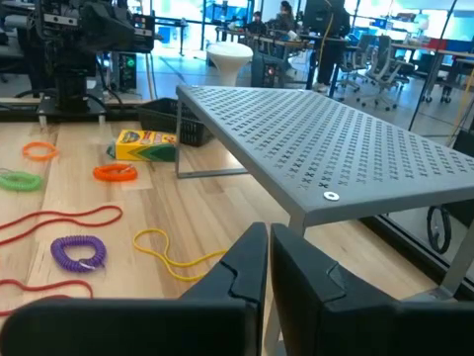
On which side, left or right, of the fingers is the yellow Crayola box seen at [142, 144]?
Answer:
left
Along the tool's pointing axis, how far past the tip is the yellow Crayola box? I need it in mm.
Answer:
408 mm
